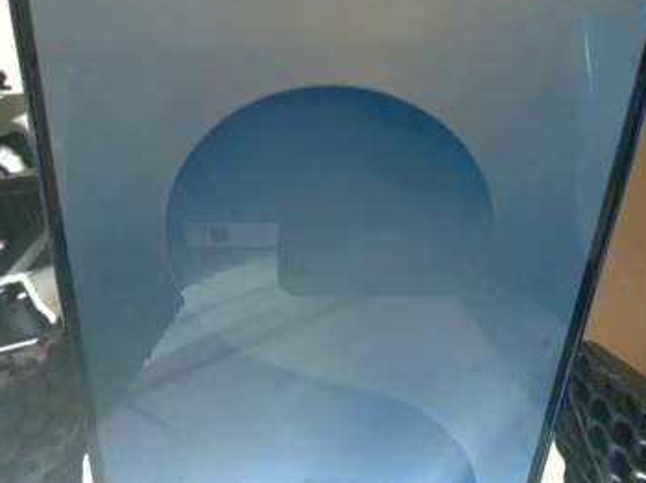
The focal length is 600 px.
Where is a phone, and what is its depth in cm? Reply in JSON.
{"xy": [344, 11], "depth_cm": 6.8}
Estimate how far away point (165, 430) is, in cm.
9.2
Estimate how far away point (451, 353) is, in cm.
8.7
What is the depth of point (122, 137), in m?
0.073
